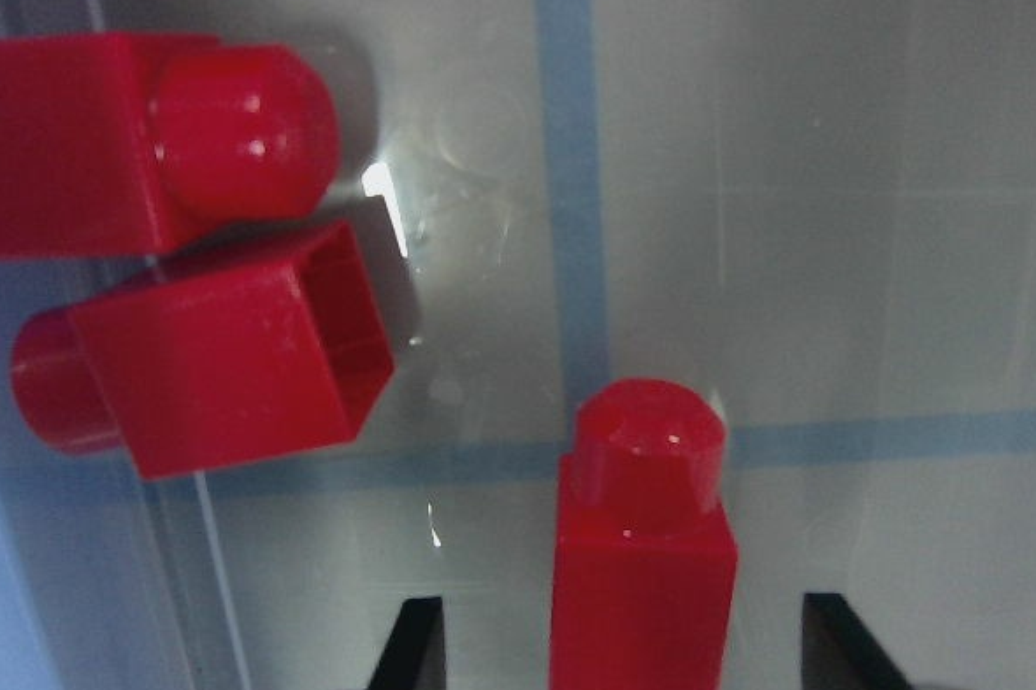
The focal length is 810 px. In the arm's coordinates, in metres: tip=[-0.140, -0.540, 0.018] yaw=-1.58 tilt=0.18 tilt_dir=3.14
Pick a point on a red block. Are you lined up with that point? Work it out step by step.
Red block: at (645, 566)
Where the gripper would land: (620, 632)
Offset right in the image ≈ 0.003 m
Offset up in the image ≈ 0.026 m
Image right, in the arm's axes = (cos(yaw), sin(yaw)) = (cos(-1.58), sin(-1.58)) = (-0.009, -1.000)
Image up, in the arm's axes = (-sin(yaw), cos(yaw)) = (1.000, -0.009)
Move = offset right * image right + offset up * image up = 0.003 * (-0.009, -1.000) + 0.026 * (1.000, -0.009) = (0.026, -0.003) m
Target = tip + move = (-0.140, -0.540) + (0.026, -0.003) = (-0.114, -0.543) m
Distance to move = sqrt(0.026^2 + (-0.003)^2) = 0.026 m
Lined up (within 0.02 m)? 0.026 >= 0.02, so no
